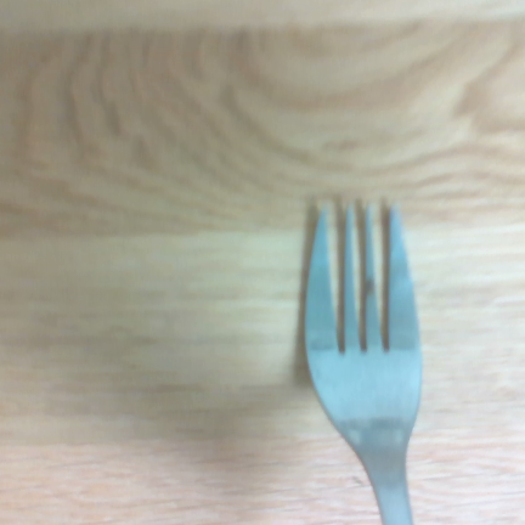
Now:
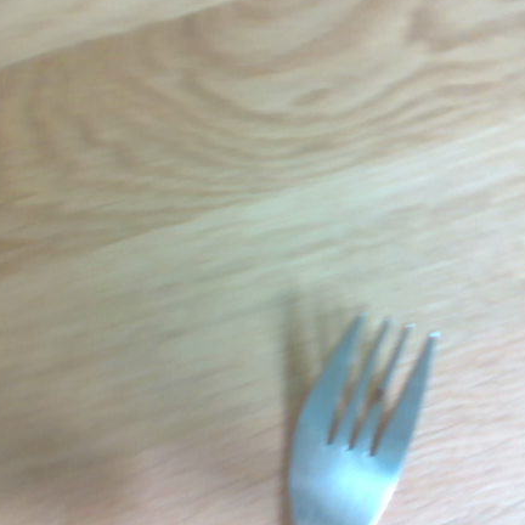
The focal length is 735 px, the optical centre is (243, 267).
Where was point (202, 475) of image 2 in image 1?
[130, 484]
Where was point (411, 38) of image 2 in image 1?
[458, 110]
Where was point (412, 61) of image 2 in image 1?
[455, 137]
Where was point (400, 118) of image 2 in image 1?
[426, 190]
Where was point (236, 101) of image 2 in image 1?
[268, 129]
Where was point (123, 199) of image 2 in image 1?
[130, 195]
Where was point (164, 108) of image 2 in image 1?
[196, 117]
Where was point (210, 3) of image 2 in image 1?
[271, 26]
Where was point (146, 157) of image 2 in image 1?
[164, 160]
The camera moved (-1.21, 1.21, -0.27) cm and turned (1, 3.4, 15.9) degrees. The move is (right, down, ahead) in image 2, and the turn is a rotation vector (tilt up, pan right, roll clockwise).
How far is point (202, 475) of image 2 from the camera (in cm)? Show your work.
Same point in image 1: (130, 484)
Lens distortion: small
With the camera's turn undone = (130, 484) rotated by (-1, -3.4, -15.9) degrees = (152, 529)
Shift in y = 529 - 475 = 54 px
Pixels from centre = 529 - 267 = 262 px
Depth = (focal length * move down - pixels from centre * move ahead) / shift = (735 * 1.21 - 262 * (-0.27)) / 54 = (889.35 - (-70.74)) / 54 = 960.09 / 54 = 17.8 cm
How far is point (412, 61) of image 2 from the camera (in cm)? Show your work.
Same point in image 1: (455, 137)
Lens distortion: small
With the camera's turn undone = (455, 137) rotated by (-1, -3.4, -15.9) degrees = (367, 106)
Shift in x = 367 - 412 = -45 px
Pixels from centre = 367 - 243 = 124 px
Depth = (focal length * move right - pixels from centre * move ahead) / shift = (735 * (-1.21) - 124 * (-0.27)) / (-45) = (-889.35 - (-33.48)) / (-45) = -855.87 / (-45) = 19.0 cm
